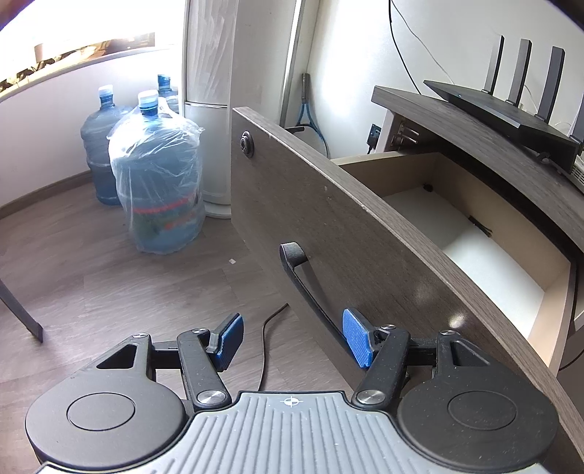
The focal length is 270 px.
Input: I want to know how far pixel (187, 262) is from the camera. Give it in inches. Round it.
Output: 32 in
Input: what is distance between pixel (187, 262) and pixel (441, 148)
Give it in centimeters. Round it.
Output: 75 cm
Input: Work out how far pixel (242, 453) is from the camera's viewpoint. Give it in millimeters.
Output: 42 mm
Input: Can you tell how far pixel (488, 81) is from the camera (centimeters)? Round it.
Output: 38 cm
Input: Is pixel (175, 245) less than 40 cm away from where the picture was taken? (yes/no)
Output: no
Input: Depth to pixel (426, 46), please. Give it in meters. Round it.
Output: 0.54 m
